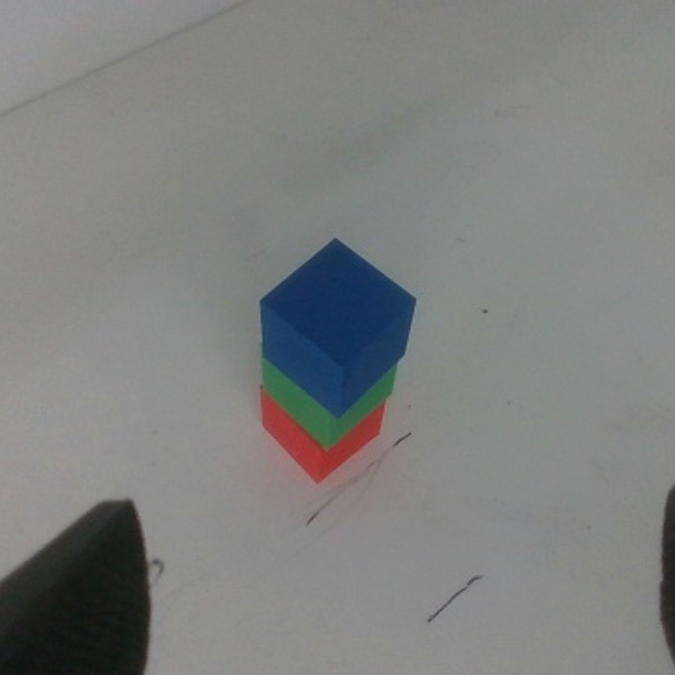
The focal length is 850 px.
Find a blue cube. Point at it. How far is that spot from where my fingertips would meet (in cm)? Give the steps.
Where the fingertips would meet: pixel (418, 545), depth: about 11.9 cm
Blue cube: pixel (338, 310), depth: about 38.8 cm
Forward = object depth - fingertip depth = 38.8 - 11.9 = 26.9 cm
Right of the fingertips: about -2.8 cm
Down from the fingertips: about -4.3 cm
Distance = sqrt(forward^2 + right^2 + down^2) = sqrt(26.9^2 + (-2.8)^2 + (-4.3)^2) = 27.4 cm
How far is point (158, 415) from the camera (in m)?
0.505
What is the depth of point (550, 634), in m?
0.449
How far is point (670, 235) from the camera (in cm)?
60.3
